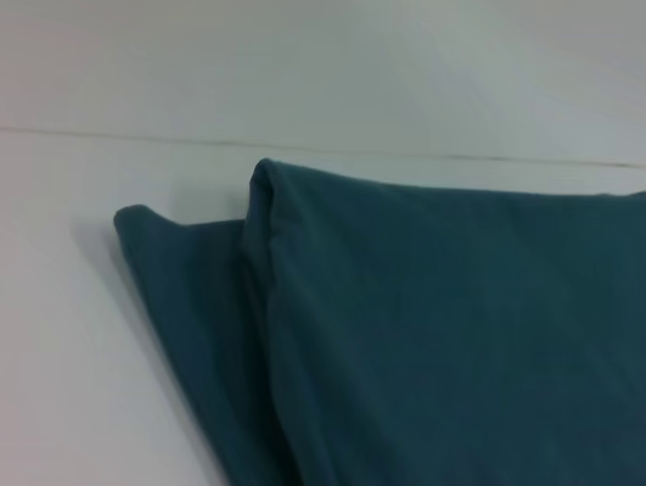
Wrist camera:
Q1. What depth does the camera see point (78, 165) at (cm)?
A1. 31 cm.

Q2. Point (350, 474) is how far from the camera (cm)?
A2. 22 cm.

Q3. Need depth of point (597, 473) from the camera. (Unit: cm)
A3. 27 cm.

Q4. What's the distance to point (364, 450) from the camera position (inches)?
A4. 9 in.

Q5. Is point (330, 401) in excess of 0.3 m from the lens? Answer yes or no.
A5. No.

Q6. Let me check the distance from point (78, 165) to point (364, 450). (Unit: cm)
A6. 17 cm.

